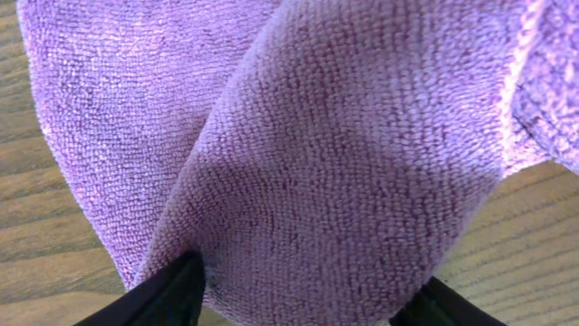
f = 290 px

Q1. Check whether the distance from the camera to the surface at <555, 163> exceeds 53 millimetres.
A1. Yes.

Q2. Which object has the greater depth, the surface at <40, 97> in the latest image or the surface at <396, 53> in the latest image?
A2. surface at <40, 97> in the latest image

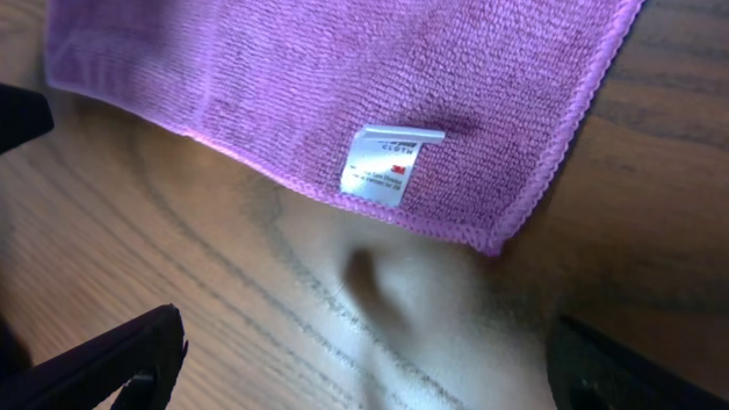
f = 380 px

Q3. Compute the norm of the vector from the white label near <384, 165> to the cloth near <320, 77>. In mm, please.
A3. 40

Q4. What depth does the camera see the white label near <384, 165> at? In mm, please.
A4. 110

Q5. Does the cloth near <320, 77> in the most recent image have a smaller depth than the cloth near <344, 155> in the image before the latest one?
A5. No.

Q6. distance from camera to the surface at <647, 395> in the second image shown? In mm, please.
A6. 64

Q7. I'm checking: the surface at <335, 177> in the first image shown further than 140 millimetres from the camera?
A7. No.

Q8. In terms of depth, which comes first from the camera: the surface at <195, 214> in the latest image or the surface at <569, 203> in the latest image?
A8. surface at <569, 203> in the latest image

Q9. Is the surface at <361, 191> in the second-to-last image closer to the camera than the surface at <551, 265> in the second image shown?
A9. Yes.

